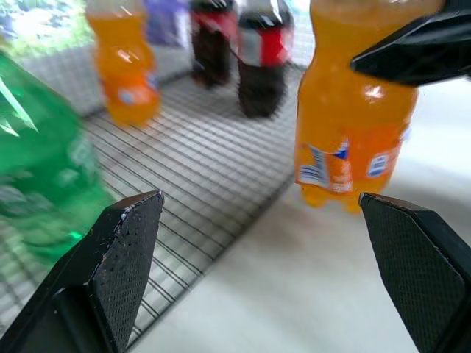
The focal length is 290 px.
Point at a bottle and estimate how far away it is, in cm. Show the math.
Location: (354, 114)
Edges: (299, 92), (414, 108)
Span in the image = sqrt((414 - 299)^2 + (108 - 92)^2) = 116 px
Actual span ≈ 5.6 cm
Depth = focal length * actual span / span in the image = 290 * 5.6 / 116 = 14.0 cm
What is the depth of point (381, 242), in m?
0.090
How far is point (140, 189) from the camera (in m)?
0.271
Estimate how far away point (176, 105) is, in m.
0.390
